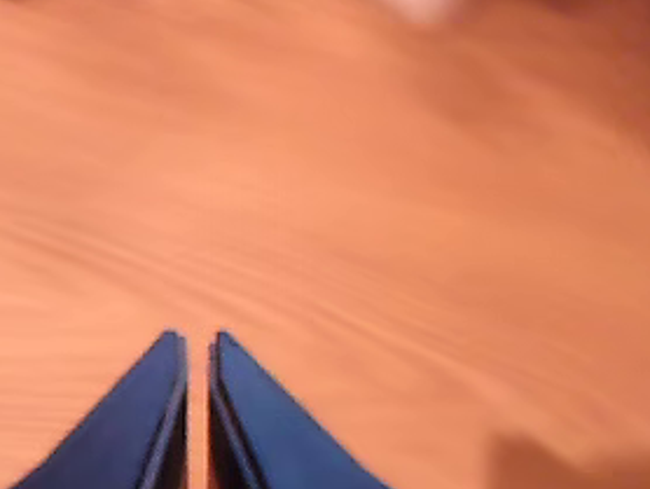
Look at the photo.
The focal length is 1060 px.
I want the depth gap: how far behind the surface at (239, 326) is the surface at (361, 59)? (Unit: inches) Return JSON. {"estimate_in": 2.2}
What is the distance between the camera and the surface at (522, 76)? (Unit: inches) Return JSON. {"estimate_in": 17.0}
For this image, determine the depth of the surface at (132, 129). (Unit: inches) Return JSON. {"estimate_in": 15.8}
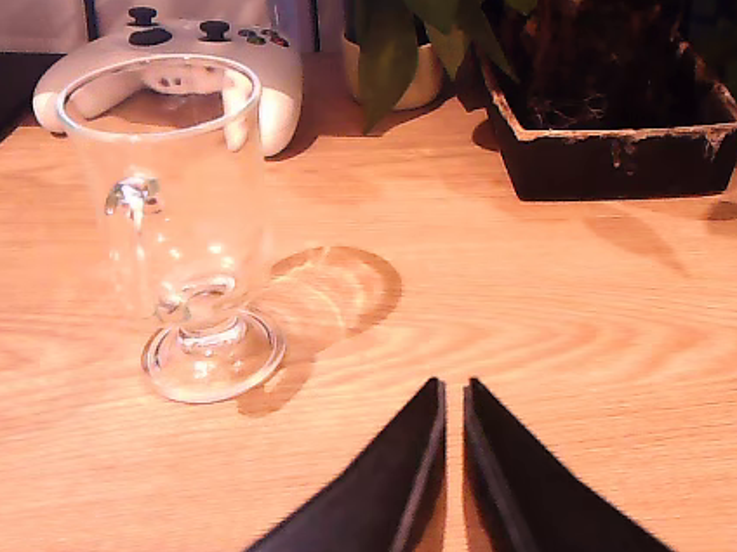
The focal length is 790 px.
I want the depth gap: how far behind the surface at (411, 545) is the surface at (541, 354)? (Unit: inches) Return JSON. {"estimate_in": 8.8}
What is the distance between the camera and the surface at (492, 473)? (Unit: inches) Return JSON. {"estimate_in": 3.8}
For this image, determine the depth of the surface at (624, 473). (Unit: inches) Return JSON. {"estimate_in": 10.6}
